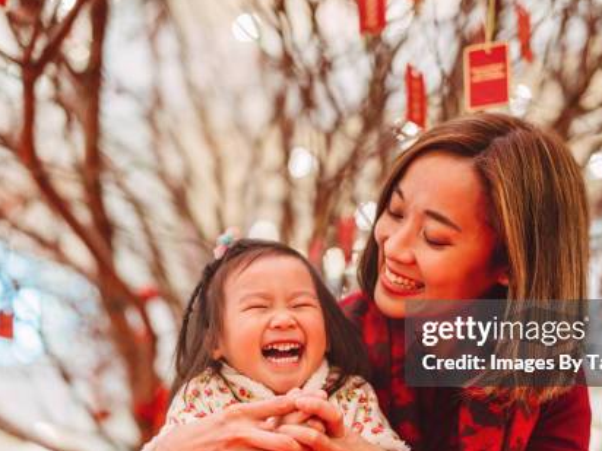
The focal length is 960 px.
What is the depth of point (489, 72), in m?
1.971
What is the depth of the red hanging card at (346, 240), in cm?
241.8
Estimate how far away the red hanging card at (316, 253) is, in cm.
240.2
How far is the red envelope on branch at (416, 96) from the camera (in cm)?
232.4
